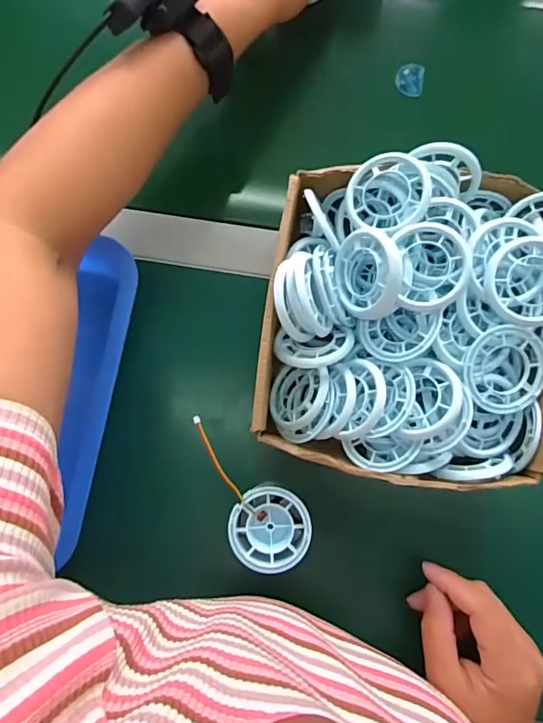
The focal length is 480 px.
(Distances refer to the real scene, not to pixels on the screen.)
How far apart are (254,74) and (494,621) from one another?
19.58 inches

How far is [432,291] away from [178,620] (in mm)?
250

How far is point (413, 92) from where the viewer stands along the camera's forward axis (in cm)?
42.3

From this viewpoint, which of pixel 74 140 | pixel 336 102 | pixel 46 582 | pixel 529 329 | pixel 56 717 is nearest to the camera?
pixel 56 717

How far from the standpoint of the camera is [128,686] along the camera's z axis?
8.18 inches

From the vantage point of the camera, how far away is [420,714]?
0.889 feet

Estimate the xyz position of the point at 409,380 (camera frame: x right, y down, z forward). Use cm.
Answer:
(9.1, 1.2, 31.7)

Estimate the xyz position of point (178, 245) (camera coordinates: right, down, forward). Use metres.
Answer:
(-0.101, -0.127, 0.528)

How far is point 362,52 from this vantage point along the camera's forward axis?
489mm

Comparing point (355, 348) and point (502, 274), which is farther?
point (355, 348)

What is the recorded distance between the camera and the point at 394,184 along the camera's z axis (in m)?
0.333

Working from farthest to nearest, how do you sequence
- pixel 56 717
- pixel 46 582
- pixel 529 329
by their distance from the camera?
pixel 529 329, pixel 46 582, pixel 56 717

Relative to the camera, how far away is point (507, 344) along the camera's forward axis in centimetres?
31.9

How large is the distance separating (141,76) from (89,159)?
6.7 centimetres

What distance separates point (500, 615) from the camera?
12.07 inches

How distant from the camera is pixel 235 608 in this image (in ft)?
0.995

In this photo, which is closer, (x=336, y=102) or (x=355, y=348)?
(x=355, y=348)

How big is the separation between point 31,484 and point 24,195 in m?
0.161

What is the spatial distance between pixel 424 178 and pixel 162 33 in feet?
0.649

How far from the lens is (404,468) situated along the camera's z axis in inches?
12.44

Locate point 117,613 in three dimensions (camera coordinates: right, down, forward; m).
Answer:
(-0.073, 0.120, 0.230)

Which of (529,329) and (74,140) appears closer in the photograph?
(74,140)

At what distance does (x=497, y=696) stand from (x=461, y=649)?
31mm
